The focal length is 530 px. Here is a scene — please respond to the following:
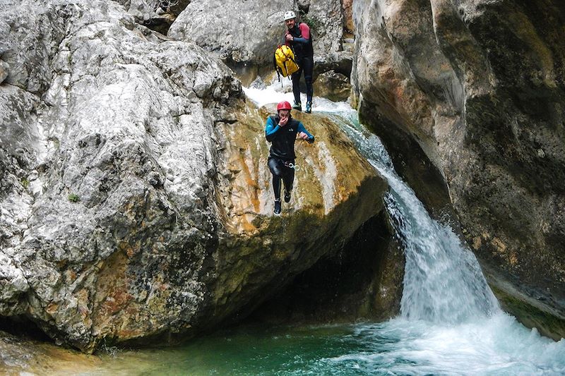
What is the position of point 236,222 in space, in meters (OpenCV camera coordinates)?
(-0.83, 0.63, 9.72)

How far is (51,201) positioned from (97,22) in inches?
207

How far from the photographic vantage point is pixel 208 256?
934 cm

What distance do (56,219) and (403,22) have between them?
6.93m

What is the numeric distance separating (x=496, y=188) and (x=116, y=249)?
20.6 ft

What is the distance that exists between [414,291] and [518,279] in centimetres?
311

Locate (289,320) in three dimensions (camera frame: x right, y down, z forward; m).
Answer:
(0.15, 2.95, 11.80)

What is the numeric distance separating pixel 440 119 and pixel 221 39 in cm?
1291

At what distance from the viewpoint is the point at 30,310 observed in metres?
8.32

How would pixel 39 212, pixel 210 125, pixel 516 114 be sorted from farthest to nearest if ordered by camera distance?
pixel 210 125 > pixel 39 212 > pixel 516 114

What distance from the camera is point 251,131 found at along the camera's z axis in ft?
36.9

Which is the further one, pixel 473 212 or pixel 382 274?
pixel 382 274

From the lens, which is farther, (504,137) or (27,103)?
(27,103)

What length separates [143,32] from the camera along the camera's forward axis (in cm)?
1360

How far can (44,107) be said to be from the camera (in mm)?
10664

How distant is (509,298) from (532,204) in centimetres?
276

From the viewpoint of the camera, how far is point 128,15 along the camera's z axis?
13461mm

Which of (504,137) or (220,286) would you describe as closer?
(504,137)

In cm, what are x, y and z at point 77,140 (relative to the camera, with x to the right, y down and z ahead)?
(-359, -83, 930)

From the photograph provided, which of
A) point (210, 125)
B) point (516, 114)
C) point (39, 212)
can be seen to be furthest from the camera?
point (210, 125)

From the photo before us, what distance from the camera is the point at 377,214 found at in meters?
12.5

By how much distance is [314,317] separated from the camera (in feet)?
39.3

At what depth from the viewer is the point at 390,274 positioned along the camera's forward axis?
12273mm
